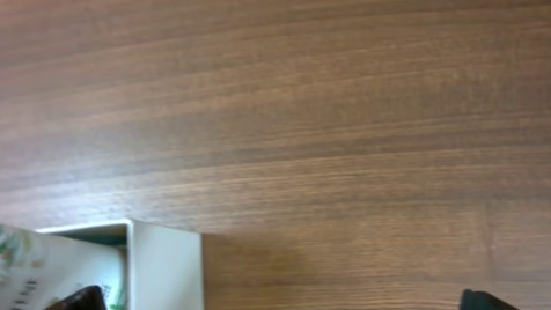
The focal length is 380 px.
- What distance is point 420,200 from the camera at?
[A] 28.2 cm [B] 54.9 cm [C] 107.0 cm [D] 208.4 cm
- A
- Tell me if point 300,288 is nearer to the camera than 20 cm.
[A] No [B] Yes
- A
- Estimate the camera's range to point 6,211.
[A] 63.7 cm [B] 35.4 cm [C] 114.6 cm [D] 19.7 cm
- B
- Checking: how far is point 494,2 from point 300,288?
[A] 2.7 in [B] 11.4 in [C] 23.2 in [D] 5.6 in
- B
